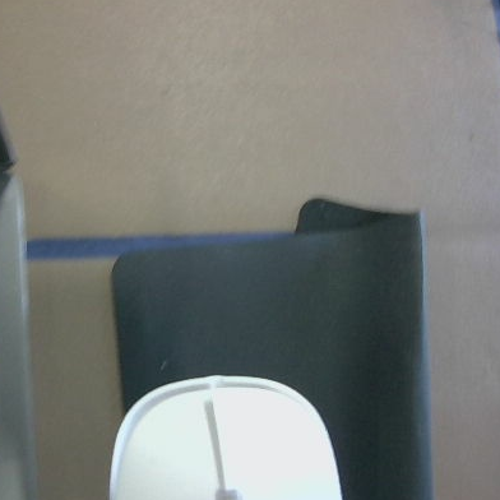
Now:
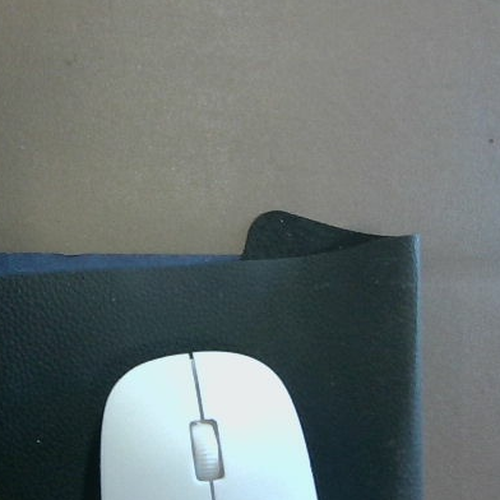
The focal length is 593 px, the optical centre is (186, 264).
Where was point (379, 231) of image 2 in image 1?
[392, 209]
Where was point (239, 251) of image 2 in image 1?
[293, 229]
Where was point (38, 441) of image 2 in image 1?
[169, 363]
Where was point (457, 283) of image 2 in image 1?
[449, 245]
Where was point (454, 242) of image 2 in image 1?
[446, 215]
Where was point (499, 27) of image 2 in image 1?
[477, 48]
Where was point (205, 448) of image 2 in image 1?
moved
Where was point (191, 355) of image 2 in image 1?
moved
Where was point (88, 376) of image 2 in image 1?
[198, 319]
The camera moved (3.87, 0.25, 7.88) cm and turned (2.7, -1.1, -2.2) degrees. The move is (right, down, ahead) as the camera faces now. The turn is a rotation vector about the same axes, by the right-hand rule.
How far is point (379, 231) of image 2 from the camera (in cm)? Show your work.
Same point in image 1: (392, 209)
Lens distortion: small
With the camera's turn undone = (392, 209) rotated by (-2.7, 1.1, 2.2) degrees = (406, 245)
Parallax in x = 406 - 379 = 27 px
Pixels from centre = 406 - 186 = 220 px
Depth = (focal length × move right - pixels from centre × move ahead) / parallax = (593 × 3.87 - 220 × 7.88) / 27 = (2294.91 - 1733.6) / 27 = 561.31 / 27 = 20.8 cm
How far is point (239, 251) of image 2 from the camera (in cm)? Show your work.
Same point in image 1: (293, 229)
Lens distortion: small
With the camera's turn undone = (293, 229) rotated by (-2.7, 1.1, 2.2) degrees = (305, 261)
Parallax in x = 305 - 239 = 66 px
Pixels from centre = 305 - 186 = 119 px
Depth = (focal length × move right - pixels from centre × move ahead) / parallax = (593 × 3.87 - 119 × 7.88) / 66 = (2294.91 - 937.72) / 66 = 1357.19 / 66 = 20.6 cm
